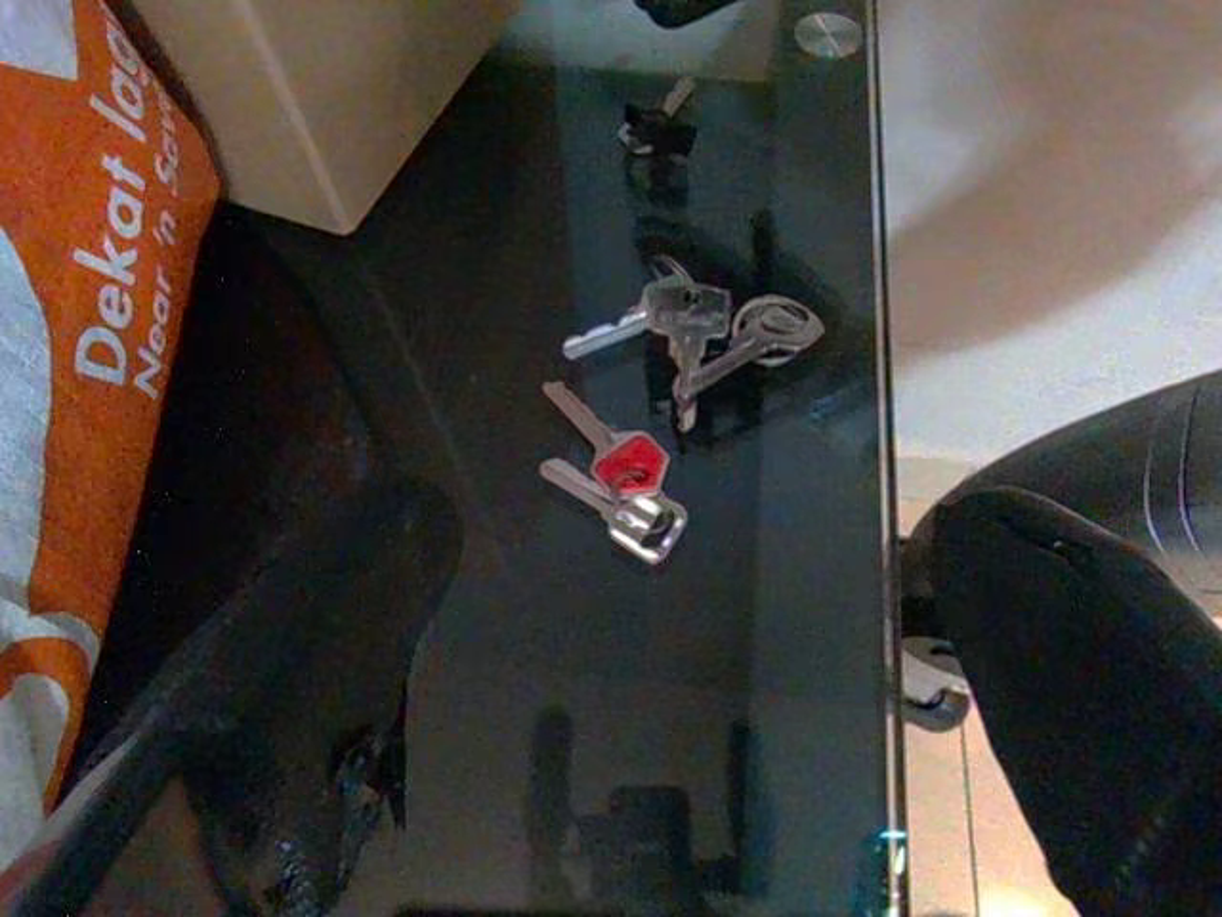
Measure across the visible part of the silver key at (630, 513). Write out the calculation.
Actual size ~ 4.6 cm
Opposite edges: (545, 462), (677, 542)
Size in pixels = sqrt((677 - 545)**2 + (542 - 462)**2) = 154 px
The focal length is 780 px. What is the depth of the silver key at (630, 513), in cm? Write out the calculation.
Depth = focal length * actual size / size in pixels = 780 * 4.6 / 154 = 23.3 cm
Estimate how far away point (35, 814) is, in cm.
16.8
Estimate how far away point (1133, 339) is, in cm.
66.0
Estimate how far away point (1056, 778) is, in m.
0.08
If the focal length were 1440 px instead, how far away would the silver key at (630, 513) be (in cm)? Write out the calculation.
Depth = focal length * actual size / size in pixels = 1440 * 4.6 / 154 = 43.0 cm
